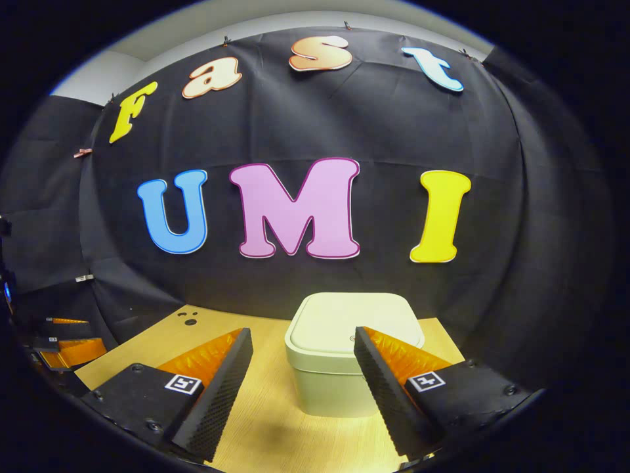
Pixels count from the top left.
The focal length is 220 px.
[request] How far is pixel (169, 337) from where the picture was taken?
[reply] 55.1 cm
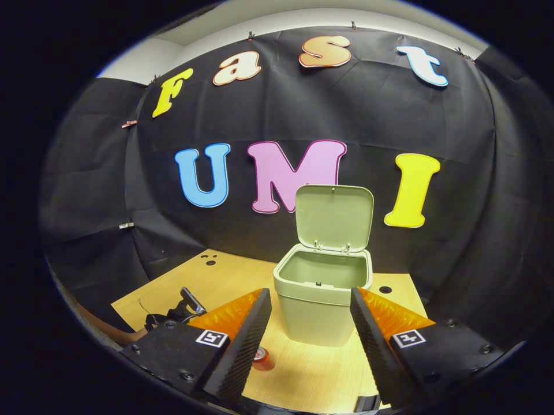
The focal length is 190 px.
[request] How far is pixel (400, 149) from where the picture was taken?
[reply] 47.1 cm
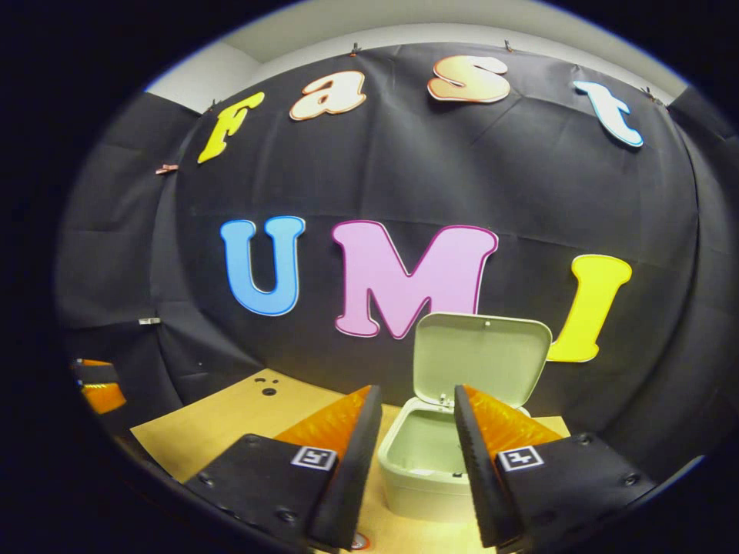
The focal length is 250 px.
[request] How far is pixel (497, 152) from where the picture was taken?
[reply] 39.2 cm
